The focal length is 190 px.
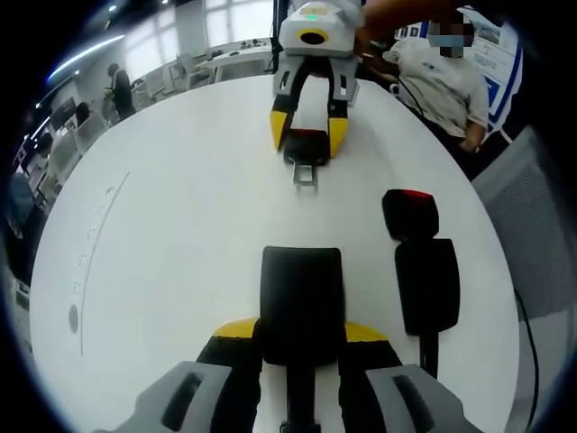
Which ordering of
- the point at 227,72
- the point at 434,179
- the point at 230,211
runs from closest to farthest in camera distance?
the point at 230,211
the point at 434,179
the point at 227,72

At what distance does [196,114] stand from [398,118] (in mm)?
410

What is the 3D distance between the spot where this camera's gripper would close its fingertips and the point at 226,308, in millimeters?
56

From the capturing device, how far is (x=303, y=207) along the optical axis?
0.572 feet

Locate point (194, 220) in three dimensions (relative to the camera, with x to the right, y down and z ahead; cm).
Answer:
(-9.8, -1.0, 16.4)

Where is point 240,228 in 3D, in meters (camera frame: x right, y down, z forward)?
(-0.049, -0.002, 0.161)

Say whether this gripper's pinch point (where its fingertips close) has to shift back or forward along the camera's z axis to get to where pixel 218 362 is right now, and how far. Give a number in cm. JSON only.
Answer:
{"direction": "back", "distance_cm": 5.5}

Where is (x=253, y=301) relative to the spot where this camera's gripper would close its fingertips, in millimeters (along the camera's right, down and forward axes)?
(-35, -7, 15)

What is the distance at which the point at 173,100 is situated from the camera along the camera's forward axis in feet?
1.236

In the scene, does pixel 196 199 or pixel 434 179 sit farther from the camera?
pixel 434 179

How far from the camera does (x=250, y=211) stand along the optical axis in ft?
0.559

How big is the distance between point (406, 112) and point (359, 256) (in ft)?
1.354

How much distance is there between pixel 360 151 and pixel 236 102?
0.887 ft

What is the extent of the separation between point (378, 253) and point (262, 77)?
1.893ft

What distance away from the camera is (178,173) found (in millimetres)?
199

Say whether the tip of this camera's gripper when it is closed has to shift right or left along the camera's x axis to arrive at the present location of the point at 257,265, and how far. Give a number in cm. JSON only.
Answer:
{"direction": "left", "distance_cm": 3.4}

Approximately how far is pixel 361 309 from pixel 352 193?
0.112 m

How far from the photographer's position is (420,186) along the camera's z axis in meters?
0.199

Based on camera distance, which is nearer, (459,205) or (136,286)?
(136,286)

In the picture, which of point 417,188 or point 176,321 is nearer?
point 176,321

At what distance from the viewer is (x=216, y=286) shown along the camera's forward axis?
135mm

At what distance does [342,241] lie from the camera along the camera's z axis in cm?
15.8

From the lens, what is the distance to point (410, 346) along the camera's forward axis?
111 millimetres

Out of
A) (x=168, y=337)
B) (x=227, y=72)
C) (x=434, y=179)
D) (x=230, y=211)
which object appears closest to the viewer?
(x=168, y=337)

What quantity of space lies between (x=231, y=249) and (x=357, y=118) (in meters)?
0.292

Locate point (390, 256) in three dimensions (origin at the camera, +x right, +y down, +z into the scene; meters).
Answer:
(0.082, 0.022, 0.151)

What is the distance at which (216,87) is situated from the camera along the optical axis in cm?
39.1
